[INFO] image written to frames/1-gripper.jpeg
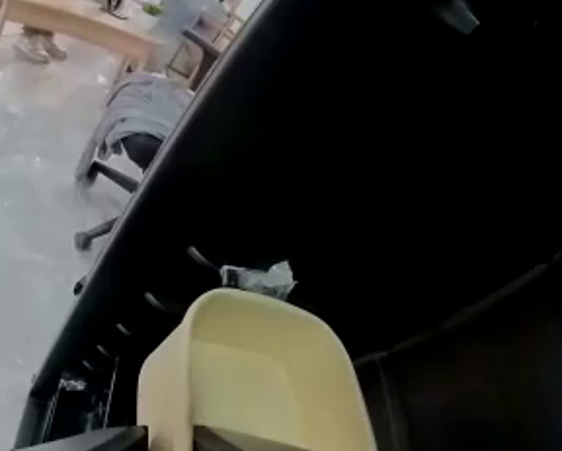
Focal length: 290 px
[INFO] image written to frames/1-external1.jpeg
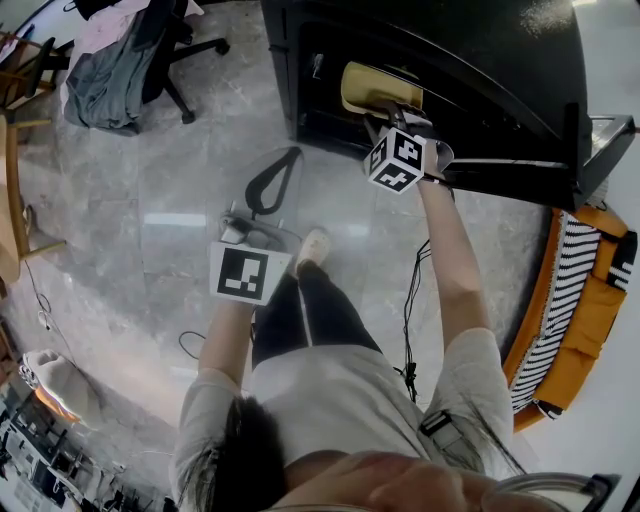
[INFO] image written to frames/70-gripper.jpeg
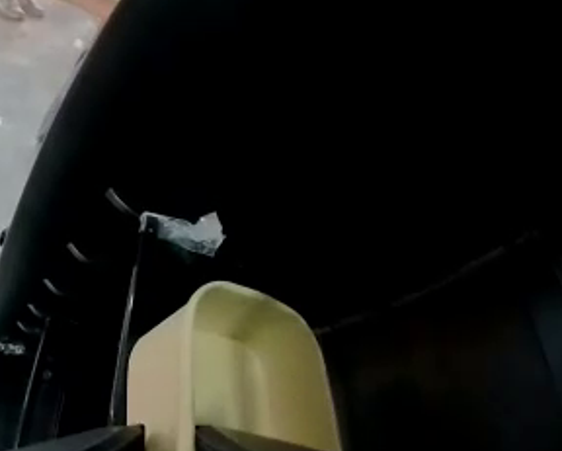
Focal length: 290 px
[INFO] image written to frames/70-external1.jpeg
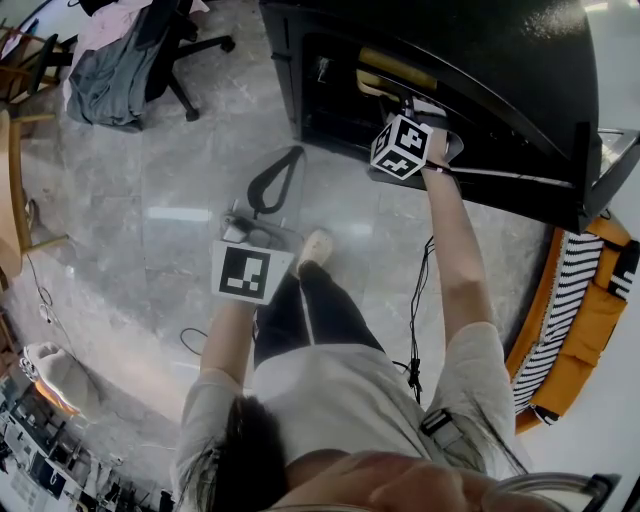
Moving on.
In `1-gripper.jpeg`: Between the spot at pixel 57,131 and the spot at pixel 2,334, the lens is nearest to the spot at pixel 2,334.
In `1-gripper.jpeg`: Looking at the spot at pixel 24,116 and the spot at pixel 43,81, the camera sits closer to the spot at pixel 24,116.
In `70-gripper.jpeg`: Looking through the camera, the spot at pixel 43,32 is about 1.240 meters away.
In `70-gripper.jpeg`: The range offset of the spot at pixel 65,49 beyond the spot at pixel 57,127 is 1.167 meters.
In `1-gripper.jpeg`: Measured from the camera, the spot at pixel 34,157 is 0.873 meters away.
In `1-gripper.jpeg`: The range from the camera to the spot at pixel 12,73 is 1.103 meters.
